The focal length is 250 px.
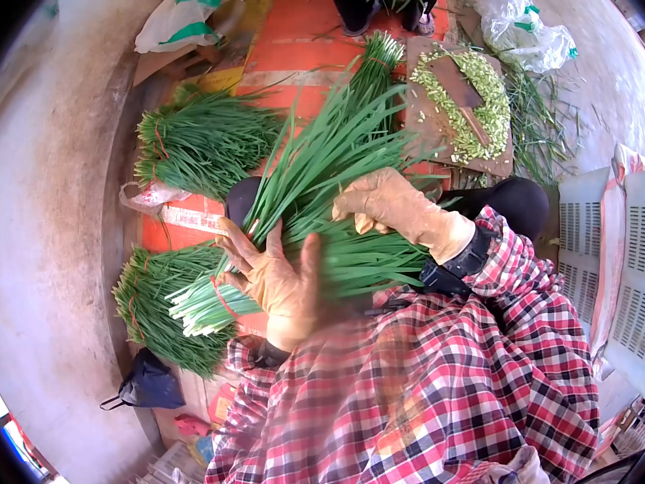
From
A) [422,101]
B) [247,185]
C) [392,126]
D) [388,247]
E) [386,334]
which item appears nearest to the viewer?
[386,334]

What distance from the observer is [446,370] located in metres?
0.14

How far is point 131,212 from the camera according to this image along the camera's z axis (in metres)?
0.86

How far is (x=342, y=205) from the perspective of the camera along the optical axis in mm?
288

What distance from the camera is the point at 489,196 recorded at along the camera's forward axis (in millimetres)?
376

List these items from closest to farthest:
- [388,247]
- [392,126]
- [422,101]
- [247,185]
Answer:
[388,247], [247,185], [422,101], [392,126]

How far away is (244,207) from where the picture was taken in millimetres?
373

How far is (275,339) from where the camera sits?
0.29 metres

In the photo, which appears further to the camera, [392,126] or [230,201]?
[392,126]

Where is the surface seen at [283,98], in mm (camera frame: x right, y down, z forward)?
(-135, -473, 718)

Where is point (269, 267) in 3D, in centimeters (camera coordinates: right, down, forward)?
(-6.6, 3.1, 30.2)

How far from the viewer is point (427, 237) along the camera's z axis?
0.838 ft

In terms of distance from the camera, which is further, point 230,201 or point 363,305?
point 230,201

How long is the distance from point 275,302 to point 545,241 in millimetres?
1003

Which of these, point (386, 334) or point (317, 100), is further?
point (317, 100)

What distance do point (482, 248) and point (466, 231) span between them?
3.1cm

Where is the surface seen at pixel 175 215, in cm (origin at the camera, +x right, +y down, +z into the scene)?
(-56.9, -10.1, 83.6)

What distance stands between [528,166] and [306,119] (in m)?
0.81

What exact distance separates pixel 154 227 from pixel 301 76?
79.7cm

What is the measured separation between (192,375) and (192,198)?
2.634 feet

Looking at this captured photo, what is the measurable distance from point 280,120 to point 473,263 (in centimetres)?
69.9

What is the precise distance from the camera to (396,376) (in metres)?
0.20

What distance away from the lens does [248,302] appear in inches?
13.69
